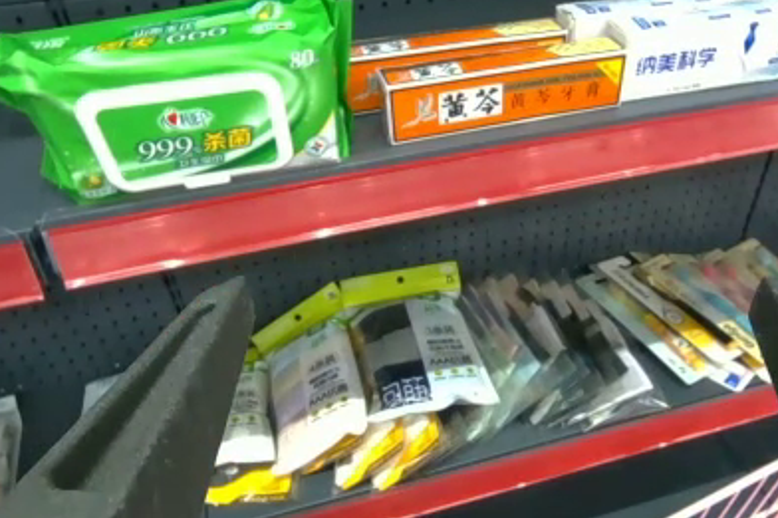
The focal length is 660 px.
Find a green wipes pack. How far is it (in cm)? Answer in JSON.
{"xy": [187, 96], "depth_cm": 37.5}
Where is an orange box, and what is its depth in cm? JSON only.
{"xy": [453, 96], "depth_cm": 46.0}
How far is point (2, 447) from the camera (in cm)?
74.5
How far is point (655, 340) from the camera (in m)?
0.846
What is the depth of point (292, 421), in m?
0.737
